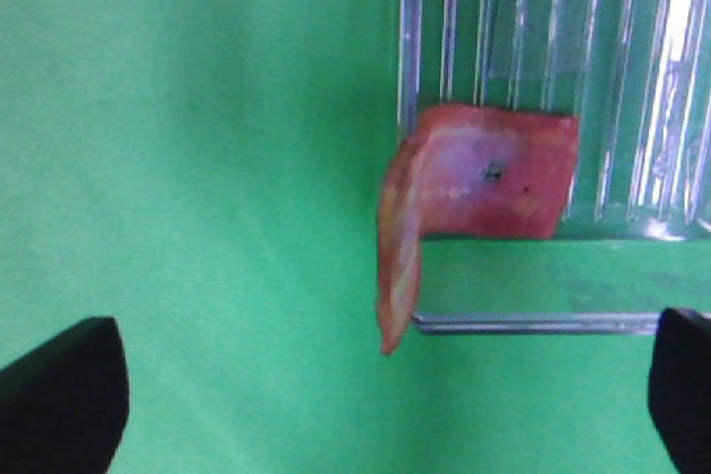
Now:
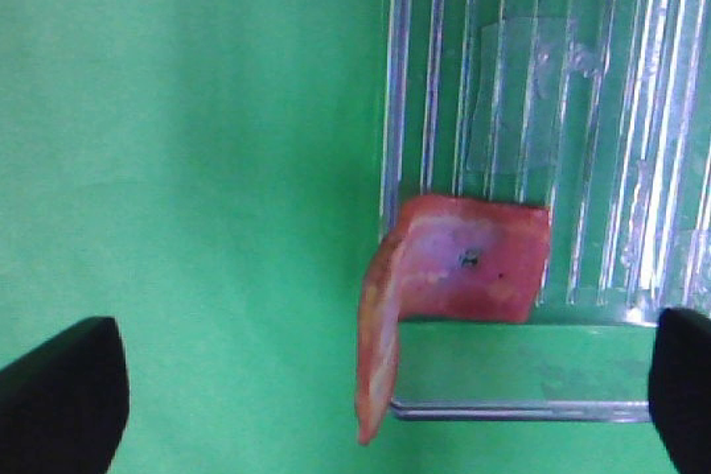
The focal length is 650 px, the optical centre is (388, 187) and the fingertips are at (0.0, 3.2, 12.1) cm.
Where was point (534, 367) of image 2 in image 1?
[561, 282]
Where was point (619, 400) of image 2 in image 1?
[651, 313]
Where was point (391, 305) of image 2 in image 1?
[412, 214]
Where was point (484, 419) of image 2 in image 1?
[509, 332]
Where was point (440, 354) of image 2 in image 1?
[463, 271]
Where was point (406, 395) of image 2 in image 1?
[428, 310]
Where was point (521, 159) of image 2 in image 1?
[548, 63]
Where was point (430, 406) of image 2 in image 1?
[453, 320]
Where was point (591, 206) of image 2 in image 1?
[623, 113]
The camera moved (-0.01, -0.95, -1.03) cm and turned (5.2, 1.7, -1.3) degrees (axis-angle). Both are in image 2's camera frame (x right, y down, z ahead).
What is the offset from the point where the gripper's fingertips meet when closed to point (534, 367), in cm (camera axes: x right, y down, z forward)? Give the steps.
In image 1: (561, 282)
Lens distortion: small
With the camera's turn undone = (561, 282) rotated by (-5.2, -1.7, 1.3) degrees = (540, 346)
Parallax in y = 346 - 367 = -21 px
Pixels from centre = 346 - 187 = 159 px
Depth = (focal length * move down - pixels from centre * move ahead) / parallax = (650 * (-0.95) - 159 * (-1.03)) / (-21) = (-617.5 - (-163.77)) / (-21) = -453.73 / (-21) = 21.6 cm
Right of the camera = (x - centre x) * depth / focal length = (534 - 388) * 21.6 / 650 = 4.9 cm
Down from the camera = (y - centre y) * depth / focal length = (367 - 187) * 21.6 / 650 = 6.0 cm
From the fingertips = (right, down, depth) - fingertips = (4.9, 6.0, 21.6) - (0.0, 3.2, 12.1) = (4.9, 2.8, 9.5) cm
Between the fingers? no
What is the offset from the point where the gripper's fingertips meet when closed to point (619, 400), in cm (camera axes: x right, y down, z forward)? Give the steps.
In image 1: (651, 313)
Lens distortion: small
With the camera's turn undone = (651, 313) rotated by (-5.2, -1.7, 1.3) degrees = (631, 379)
Parallax in y = 379 - 400 = -21 px
Pixels from centre = 379 - 187 = 192 px
Depth = (focal length * move down - pixels from centre * move ahead) / parallax = (650 * (-0.95) - 192 * (-1.03)) / (-21) = (-617.5 - (-197.76)) / (-21) = -419.74 / (-21) = 20.0 cm
Right of the camera = (x - centre x) * depth / focal length = (619 - 388) * 20.0 / 650 = 7.1 cm
Down from the camera = (y - centre y) * depth / focal length = (400 - 187) * 20.0 / 650 = 6.6 cm
From the fingertips = (right, down, depth) - fingertips = (7.1, 6.6, 20.0) - (0.0, 3.2, 12.1) = (7.1, 3.4, 7.9) cm
Between the fingers? no
